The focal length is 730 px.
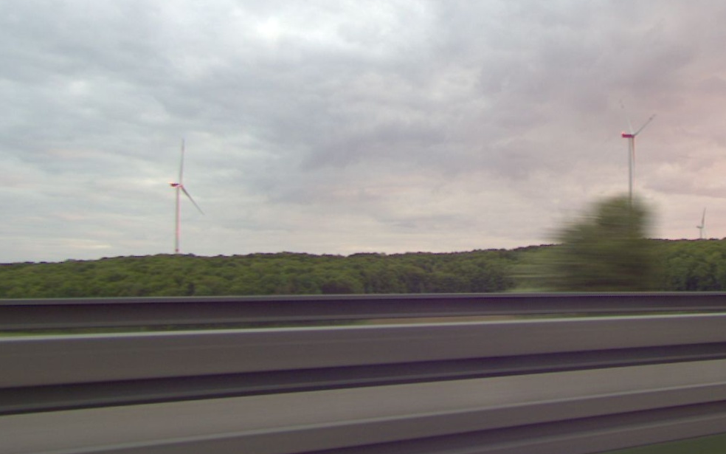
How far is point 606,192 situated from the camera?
29019 mm

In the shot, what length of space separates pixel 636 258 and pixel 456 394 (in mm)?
18892

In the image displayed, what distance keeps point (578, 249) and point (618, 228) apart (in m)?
2.11

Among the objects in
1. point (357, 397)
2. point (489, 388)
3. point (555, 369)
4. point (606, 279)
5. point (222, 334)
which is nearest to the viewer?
point (222, 334)

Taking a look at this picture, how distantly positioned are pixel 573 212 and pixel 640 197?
326 cm

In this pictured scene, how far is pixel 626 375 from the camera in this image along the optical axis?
9.72 metres

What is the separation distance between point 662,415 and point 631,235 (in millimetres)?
22654

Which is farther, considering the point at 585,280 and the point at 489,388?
the point at 585,280

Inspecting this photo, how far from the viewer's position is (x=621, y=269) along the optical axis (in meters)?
25.7

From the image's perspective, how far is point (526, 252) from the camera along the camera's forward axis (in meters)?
28.3

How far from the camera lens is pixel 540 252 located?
27426 millimetres

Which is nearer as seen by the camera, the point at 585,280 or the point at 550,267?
the point at 585,280

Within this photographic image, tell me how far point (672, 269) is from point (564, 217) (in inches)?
181

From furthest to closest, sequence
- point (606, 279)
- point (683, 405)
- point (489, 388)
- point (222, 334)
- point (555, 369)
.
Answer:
point (606, 279), point (489, 388), point (555, 369), point (683, 405), point (222, 334)

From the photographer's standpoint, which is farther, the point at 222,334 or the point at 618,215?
the point at 618,215

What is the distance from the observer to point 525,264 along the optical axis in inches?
1087

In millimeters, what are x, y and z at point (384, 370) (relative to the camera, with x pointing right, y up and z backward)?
(127, -720, -3800)

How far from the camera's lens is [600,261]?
25805 mm

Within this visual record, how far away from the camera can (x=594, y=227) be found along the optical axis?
27675mm

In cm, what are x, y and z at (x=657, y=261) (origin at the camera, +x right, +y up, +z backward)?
(1098, -121, -2576)

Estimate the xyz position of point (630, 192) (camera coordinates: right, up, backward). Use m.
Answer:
(10.80, 1.36, -28.05)

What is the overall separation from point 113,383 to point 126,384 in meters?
0.07

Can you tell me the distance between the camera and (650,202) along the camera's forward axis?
27810 millimetres
